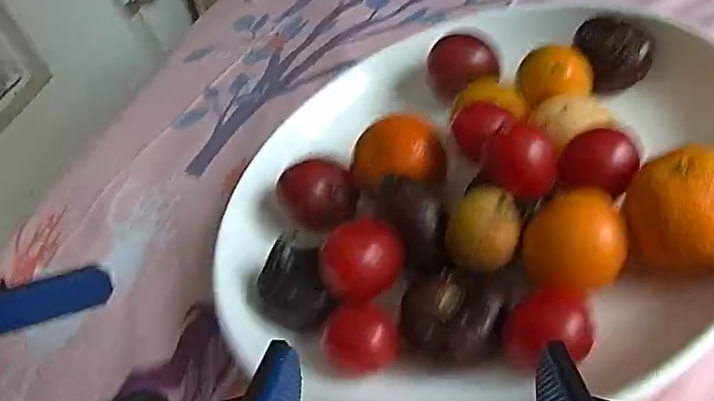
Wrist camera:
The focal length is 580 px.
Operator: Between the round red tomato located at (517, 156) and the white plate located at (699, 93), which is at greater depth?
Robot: The white plate.
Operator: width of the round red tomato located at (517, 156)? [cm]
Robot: 2.9 cm.
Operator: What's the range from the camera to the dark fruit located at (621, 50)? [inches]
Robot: 10.4 in.
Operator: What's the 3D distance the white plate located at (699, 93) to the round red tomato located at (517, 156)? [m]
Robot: 0.108 m.
